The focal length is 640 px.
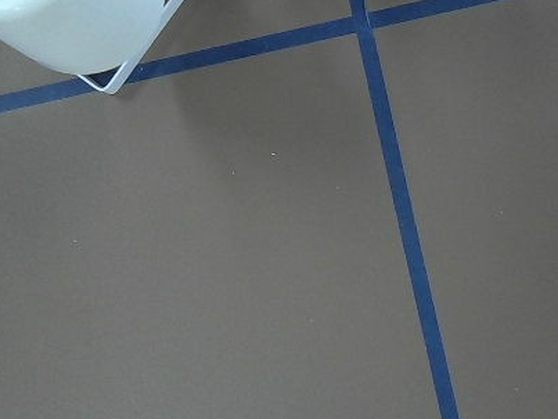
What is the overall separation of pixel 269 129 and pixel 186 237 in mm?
80

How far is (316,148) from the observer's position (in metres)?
0.38

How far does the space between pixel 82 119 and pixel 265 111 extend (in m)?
0.11

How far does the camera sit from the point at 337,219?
377mm

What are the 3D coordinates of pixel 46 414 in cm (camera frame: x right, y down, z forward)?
(-13.7, 12.1, 40.2)

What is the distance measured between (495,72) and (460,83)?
2.1 cm

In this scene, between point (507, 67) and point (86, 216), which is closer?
point (507, 67)

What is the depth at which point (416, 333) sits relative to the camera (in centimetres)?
37.4

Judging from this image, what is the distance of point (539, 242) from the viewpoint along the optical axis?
1.193 ft

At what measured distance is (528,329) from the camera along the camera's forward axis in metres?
0.37

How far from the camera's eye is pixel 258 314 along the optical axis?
15.14 inches

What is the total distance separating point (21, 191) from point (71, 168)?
33 mm

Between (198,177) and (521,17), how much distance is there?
0.691ft

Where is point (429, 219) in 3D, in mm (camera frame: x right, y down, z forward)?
(88, 6, 370)

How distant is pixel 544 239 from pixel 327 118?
14.5cm

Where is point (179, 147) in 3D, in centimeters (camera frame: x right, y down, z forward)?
(-5.8, -3.7, 38.5)

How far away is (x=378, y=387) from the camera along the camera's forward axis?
14.90 inches

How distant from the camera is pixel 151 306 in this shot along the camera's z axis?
0.39 meters

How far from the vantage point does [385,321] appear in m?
0.38
